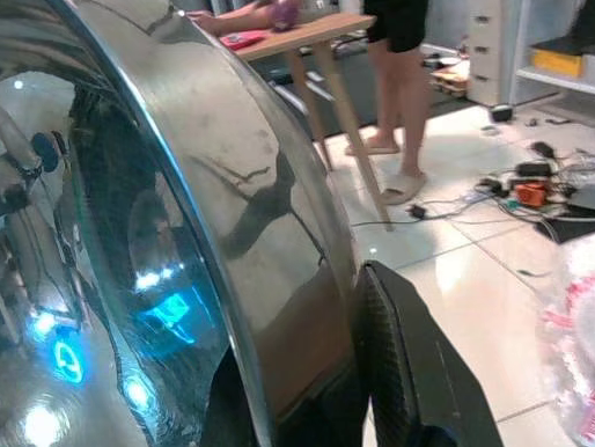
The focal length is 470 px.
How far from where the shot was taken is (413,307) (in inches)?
3.16

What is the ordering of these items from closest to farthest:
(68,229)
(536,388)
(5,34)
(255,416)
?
1. (255,416)
2. (5,34)
3. (68,229)
4. (536,388)

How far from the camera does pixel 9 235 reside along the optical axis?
162 mm

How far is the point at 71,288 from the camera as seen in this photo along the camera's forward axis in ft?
0.535

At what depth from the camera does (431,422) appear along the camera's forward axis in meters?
0.063

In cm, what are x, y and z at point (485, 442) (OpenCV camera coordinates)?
(2.5, 2.9, 6.3)

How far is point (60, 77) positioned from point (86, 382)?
0.106 m

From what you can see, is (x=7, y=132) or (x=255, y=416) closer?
(x=255, y=416)

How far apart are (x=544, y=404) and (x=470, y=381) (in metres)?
1.116

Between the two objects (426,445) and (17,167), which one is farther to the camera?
(17,167)

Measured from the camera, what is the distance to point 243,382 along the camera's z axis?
6.2 cm

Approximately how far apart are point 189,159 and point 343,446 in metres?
0.050

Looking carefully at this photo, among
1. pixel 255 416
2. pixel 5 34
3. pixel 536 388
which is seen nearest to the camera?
pixel 255 416

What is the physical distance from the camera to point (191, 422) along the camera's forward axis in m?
0.148

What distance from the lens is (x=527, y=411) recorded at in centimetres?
99.8

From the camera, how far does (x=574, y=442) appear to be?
93.6 centimetres

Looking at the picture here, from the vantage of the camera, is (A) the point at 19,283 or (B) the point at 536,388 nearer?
(A) the point at 19,283

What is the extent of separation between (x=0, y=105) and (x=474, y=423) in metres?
0.150

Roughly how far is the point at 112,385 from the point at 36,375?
0.104ft

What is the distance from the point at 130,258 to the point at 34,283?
4.5cm

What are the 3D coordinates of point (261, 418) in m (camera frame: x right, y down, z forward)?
(-0.005, 0.026, 0.062)

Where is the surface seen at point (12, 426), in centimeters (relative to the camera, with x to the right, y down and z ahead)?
(-10.3, 7.4, 16.5)

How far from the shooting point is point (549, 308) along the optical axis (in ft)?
3.703
